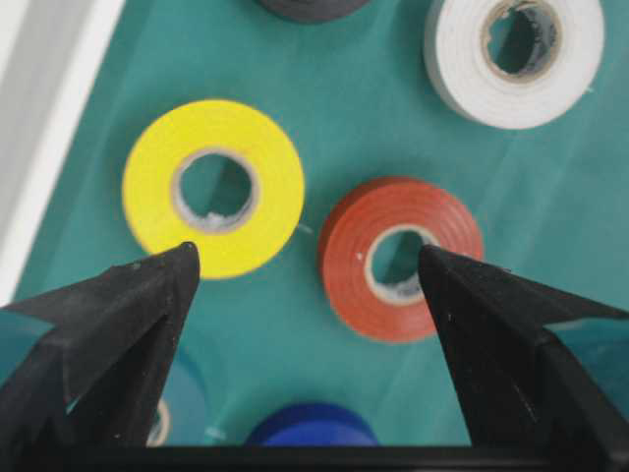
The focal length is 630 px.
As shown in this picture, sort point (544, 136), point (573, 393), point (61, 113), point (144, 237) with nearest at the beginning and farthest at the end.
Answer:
point (573, 393), point (61, 113), point (144, 237), point (544, 136)

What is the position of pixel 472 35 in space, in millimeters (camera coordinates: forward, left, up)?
(266, -71, 83)

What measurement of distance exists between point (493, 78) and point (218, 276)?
147 mm

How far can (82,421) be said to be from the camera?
4.87 inches

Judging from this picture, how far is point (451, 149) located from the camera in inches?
11.60

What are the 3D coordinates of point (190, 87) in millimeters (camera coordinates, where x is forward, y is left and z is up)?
(272, 50, 63)

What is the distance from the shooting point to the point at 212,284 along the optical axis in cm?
29.2

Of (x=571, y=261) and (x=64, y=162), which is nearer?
(x=64, y=162)

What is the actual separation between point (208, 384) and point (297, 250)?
0.078 metres

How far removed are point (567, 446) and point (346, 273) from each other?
193 millimetres

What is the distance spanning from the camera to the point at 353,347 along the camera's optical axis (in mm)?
309

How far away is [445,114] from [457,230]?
55mm

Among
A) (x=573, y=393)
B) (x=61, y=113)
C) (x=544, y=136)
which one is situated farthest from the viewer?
(x=544, y=136)

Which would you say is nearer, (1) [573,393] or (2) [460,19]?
(1) [573,393]

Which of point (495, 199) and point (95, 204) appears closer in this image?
point (95, 204)

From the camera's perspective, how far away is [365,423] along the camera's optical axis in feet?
1.017

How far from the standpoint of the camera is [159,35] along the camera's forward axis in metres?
0.266

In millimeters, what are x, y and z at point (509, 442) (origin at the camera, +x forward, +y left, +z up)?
(119, -39, -40)

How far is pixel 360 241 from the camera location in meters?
0.278

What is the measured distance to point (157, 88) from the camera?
270 millimetres

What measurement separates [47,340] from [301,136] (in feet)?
0.659

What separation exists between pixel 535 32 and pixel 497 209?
83 mm

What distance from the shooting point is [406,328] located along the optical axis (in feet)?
0.952
